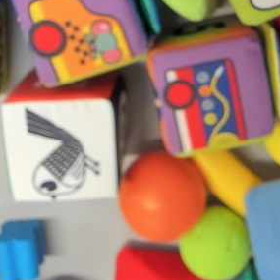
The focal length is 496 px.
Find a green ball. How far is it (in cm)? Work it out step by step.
Pixel: (215, 244)
Edge pixels: (194, 225), (243, 270)
Apparent span = sqrt((243 - 194)**2 + (270 - 225)**2) = 67 px
Real span ~ 5.2 cm
Depth = focal length * real span / apparent span = 496 * 5.2 / 67 = 38.5 cm
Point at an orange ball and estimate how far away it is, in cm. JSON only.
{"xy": [162, 195], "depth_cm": 37.9}
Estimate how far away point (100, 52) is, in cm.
33.1
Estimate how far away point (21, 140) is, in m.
0.348
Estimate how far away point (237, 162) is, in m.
0.418
